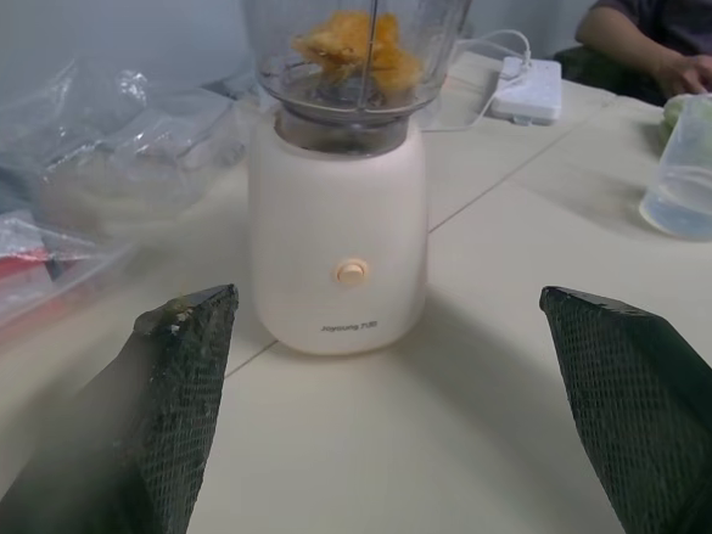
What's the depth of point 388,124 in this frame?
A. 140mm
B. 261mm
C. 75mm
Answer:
B
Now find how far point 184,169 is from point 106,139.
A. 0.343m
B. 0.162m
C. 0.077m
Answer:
C
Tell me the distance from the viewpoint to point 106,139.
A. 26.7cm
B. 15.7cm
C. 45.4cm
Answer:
C
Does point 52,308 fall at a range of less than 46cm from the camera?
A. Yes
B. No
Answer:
A
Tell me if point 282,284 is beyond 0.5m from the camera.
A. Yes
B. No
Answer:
B
